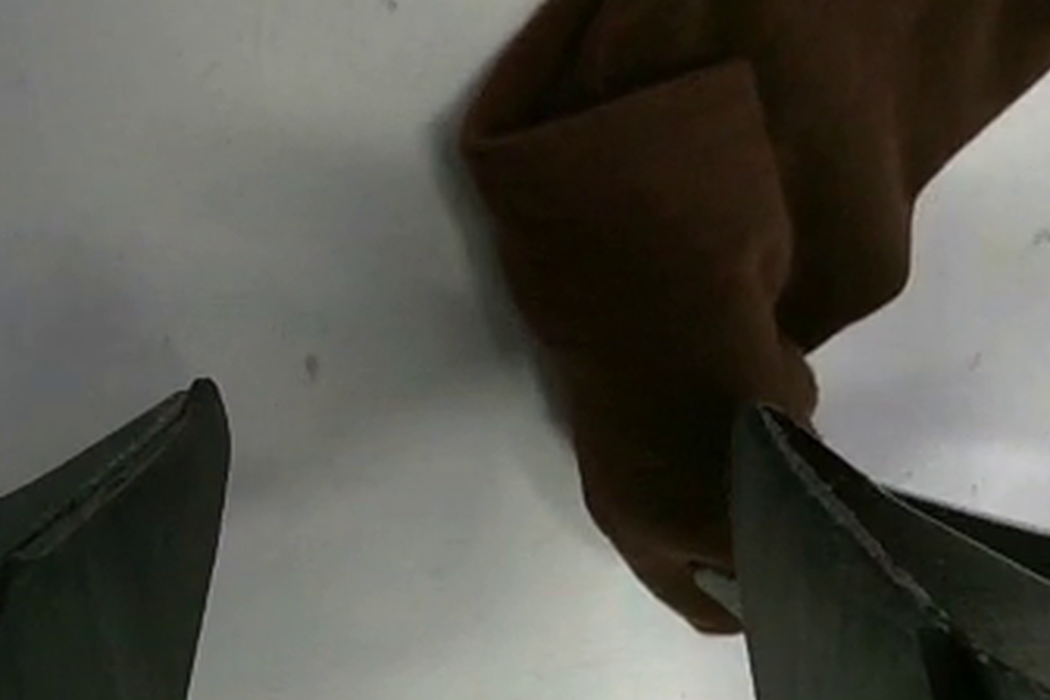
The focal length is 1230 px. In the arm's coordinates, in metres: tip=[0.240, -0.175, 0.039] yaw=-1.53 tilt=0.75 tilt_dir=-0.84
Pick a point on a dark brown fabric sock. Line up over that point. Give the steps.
Dark brown fabric sock: at (707, 139)
Going straight down, the gripper lands at: (353, 327)
Offset right in the picture ≈ 0.044 m
Offset up in the picture ≈ 0.026 m
Picture right, in the arm's axes = (cos(yaw), sin(yaw)) = (cos(-1.53), sin(-1.53)) = (0.041, -0.999)
Picture up, in the arm's axes = (-sin(yaw), cos(yaw)) = (0.999, 0.041)
Move = offset right × picture right + offset up × picture up = 0.044 × (0.041, -0.999) + 0.026 × (0.999, 0.041) = (0.028, -0.043) m
Goal = tip + move = (0.240, -0.175) + (0.028, -0.043) = (0.268, -0.218) m
Distance to move = √(0.028² + (-0.043)²) = 0.051 m
Lined up before moving (within 0.02 m)? 0.051 ≥ 0.02, so no
